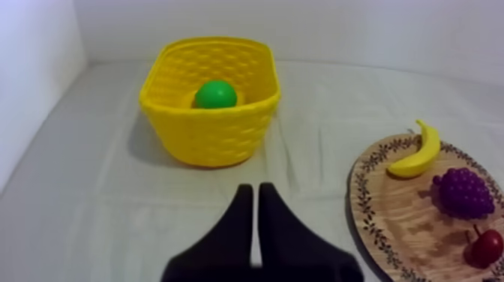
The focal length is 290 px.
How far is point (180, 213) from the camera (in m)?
0.384
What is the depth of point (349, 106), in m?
0.556
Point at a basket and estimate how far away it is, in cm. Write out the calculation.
Location: (211, 137)
Endpoints: (139, 102), (277, 102)
Size in pixels = 277 - 139 = 138 px
True size ≈ 18.2 cm
Distance from the camera = focal length * true size / size in pixels = 290 * 18.2 / 138 = 38.2 cm
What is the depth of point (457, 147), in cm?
47.2
